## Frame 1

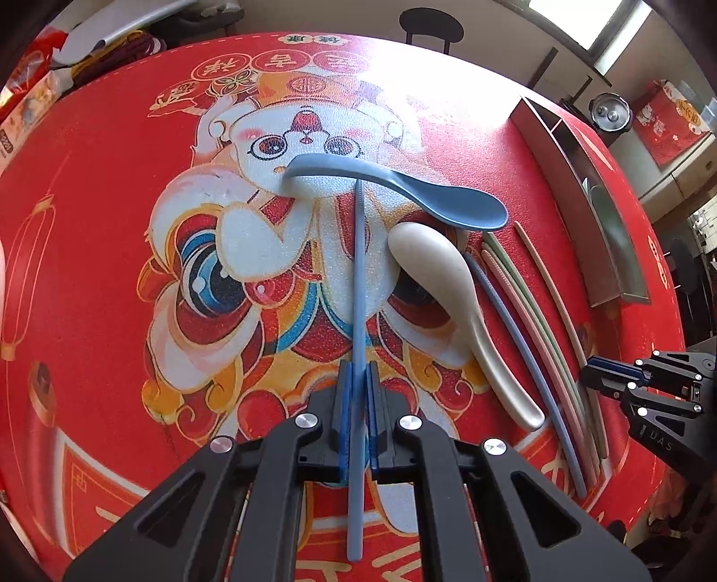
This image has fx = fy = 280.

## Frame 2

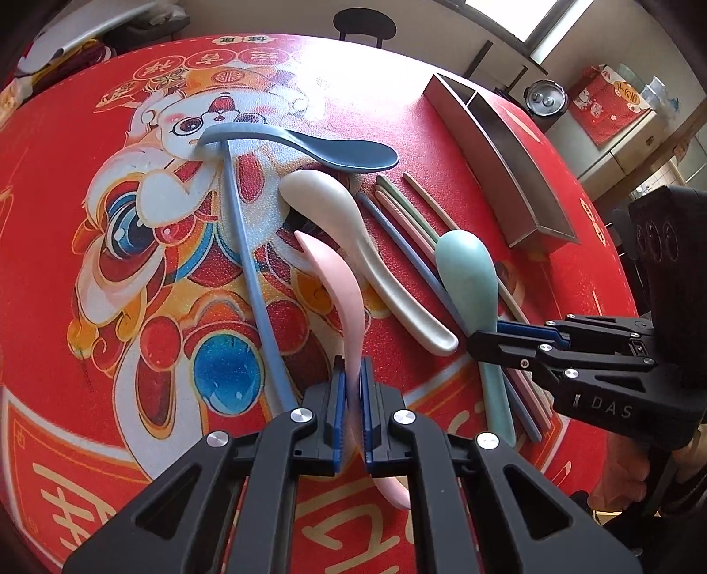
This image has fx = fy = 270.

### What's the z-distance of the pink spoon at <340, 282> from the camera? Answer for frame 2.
12.2cm

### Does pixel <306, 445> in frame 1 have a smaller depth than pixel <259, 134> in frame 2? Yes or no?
yes

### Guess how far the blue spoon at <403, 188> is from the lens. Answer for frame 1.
15.7cm

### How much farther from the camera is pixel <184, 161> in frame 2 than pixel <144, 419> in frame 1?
4.8cm

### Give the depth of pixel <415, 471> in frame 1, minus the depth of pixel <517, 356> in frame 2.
-5.6cm

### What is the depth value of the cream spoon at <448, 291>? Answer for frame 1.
14.2cm

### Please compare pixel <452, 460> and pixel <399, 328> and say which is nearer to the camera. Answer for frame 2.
pixel <452, 460>

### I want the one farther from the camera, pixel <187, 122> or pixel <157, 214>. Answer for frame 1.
pixel <187, 122>

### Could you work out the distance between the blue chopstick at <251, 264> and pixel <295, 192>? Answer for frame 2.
5.2cm

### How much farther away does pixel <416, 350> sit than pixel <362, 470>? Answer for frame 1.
2.8cm

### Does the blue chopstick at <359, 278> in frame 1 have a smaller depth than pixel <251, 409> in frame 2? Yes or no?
no

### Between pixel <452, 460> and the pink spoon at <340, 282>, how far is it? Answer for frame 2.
8.6cm

